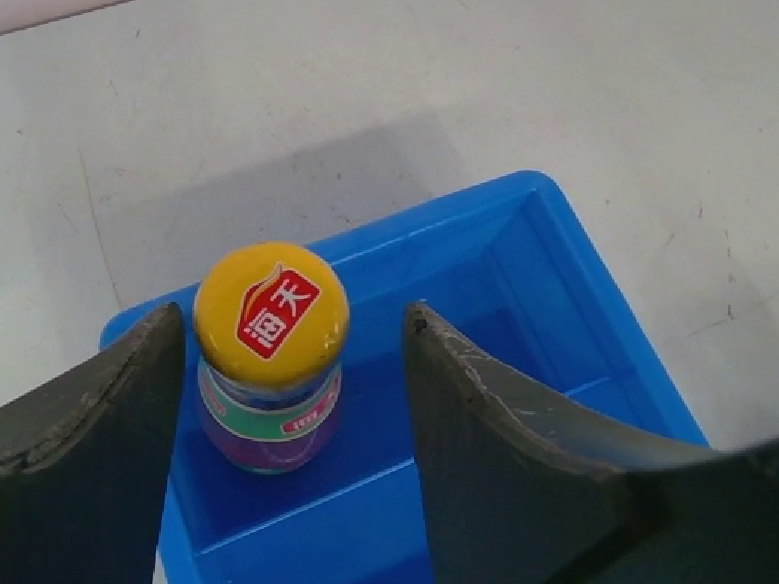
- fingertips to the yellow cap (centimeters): 2
